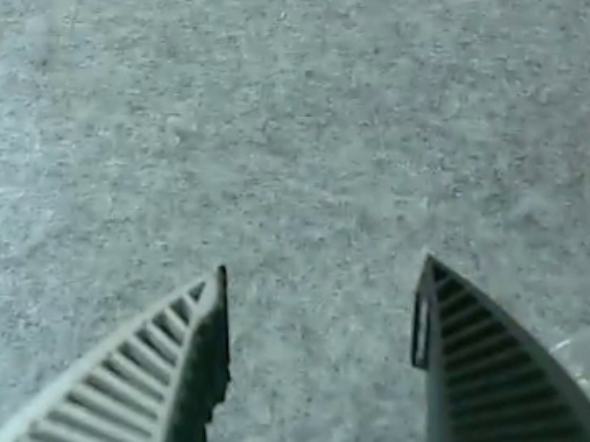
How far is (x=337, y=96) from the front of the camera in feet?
0.98

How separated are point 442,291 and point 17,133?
204 mm

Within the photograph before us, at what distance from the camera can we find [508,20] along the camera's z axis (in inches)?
13.30

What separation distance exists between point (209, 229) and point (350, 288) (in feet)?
0.17

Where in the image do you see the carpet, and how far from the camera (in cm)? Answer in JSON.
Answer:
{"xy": [199, 63], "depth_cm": 30.7}

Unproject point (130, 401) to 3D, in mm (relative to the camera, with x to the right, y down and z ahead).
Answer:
(-21, 23, 96)

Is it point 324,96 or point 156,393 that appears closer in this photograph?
point 156,393

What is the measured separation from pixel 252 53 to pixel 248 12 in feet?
0.11

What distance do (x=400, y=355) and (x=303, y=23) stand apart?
17.3cm

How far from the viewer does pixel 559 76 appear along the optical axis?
314 mm

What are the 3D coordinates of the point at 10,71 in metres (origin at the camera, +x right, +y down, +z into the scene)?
(-0.114, -0.060, 0.297)

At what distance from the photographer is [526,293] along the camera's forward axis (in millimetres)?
241

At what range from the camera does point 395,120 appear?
0.950 ft

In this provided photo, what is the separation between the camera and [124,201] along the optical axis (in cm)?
25.5

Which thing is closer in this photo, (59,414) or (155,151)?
(59,414)

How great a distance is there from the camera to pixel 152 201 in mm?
255

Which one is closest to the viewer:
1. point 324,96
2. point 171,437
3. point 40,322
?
point 171,437

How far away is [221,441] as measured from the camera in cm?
20.6
